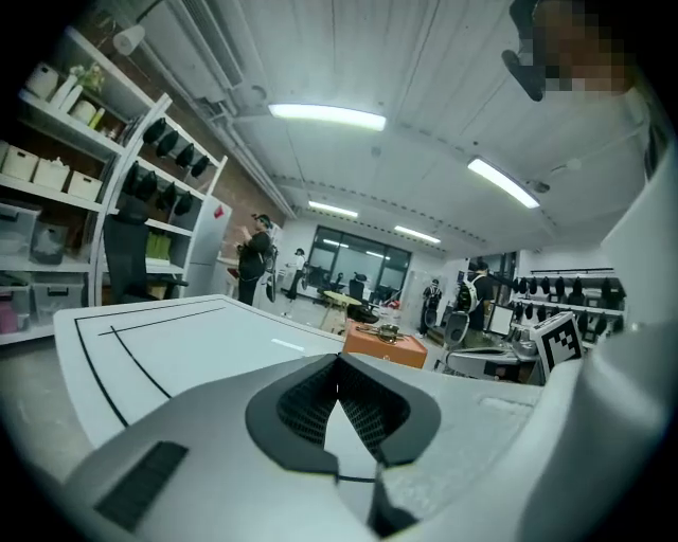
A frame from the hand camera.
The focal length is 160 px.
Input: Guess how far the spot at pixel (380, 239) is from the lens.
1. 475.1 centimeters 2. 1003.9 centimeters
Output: 1. 475.1 centimeters
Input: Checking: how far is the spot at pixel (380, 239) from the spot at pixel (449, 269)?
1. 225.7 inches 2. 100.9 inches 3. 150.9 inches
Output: 2. 100.9 inches
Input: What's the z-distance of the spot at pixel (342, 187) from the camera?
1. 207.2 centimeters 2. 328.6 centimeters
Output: 2. 328.6 centimeters
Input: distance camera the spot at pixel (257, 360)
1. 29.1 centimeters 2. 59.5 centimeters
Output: 1. 29.1 centimeters
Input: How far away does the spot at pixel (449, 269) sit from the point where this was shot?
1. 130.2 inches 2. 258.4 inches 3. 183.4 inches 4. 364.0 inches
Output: 3. 183.4 inches
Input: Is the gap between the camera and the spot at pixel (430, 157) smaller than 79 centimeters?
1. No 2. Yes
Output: 1. No
